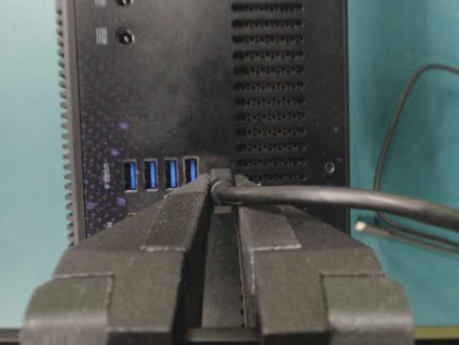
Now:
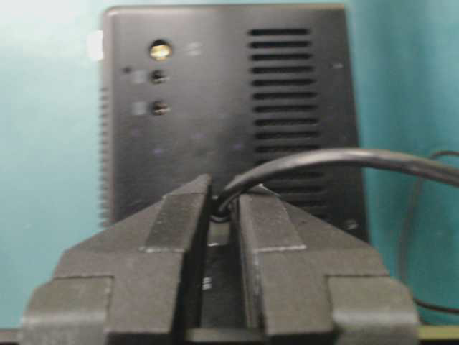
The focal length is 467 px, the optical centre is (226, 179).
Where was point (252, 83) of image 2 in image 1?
[231, 7]
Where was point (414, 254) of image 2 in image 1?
[390, 168]
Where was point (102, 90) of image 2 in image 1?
[57, 11]
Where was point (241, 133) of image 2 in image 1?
[217, 67]
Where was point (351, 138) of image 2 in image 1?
[337, 74]
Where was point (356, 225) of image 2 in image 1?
[335, 167]
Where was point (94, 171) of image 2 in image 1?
[59, 79]
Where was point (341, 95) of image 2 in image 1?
[330, 24]
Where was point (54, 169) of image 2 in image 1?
[16, 77]
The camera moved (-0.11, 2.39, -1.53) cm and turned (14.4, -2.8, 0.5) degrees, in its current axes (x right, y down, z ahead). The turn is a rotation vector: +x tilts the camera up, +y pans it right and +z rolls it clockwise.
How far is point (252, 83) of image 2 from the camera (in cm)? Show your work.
Match in image 1: (231, 7)
Lens distortion: small
With the camera's turn undone = (231, 7) rotated by (-14.4, 2.8, -0.5) degrees = (252, 131)
Parallax in y = 131 - 83 = 48 px
Pixels from centre = 131 - 179 = -48 px
Depth = (focal length · move down - pixels from centre · move ahead) / parallax = (467 · 2.39 - (-48) · (-1.53)) / 48 = (1116.13 - 73.44) / 48 = 1042.69 / 48 = 21.7 cm
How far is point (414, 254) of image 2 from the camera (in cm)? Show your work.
Match in image 1: (390, 168)
Lens distortion: small
With the camera's turn undone = (390, 168) rotated by (-14.4, 2.8, -0.5) degrees = (421, 287)
Parallax in y = 287 - 254 = 33 px
Pixels from centre = 287 - 179 = 108 px
Depth = (focal length · move down - pixels from centre · move ahead) / parallax = (467 · 2.39 - 108 · (-1.53)) / 33 = (1116.13 - (-165.24)) / 33 = 1281.37 / 33 = 38.8 cm
